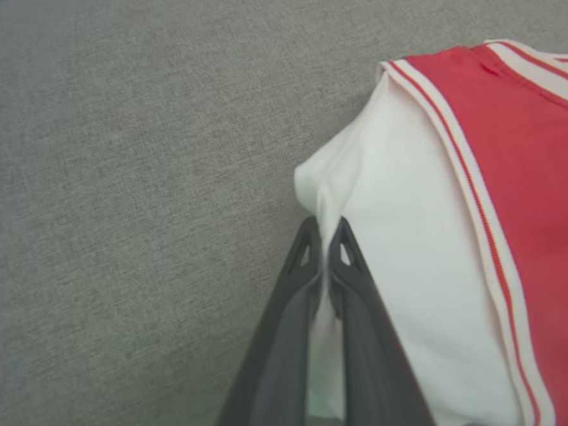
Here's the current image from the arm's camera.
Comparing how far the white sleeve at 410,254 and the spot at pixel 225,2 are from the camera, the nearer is the white sleeve at 410,254.
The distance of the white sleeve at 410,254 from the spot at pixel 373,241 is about 1.7 cm.
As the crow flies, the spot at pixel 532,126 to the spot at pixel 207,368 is 19.4 cm.
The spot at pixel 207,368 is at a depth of 13.3 cm.
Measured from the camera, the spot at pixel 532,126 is 14.6 cm away.
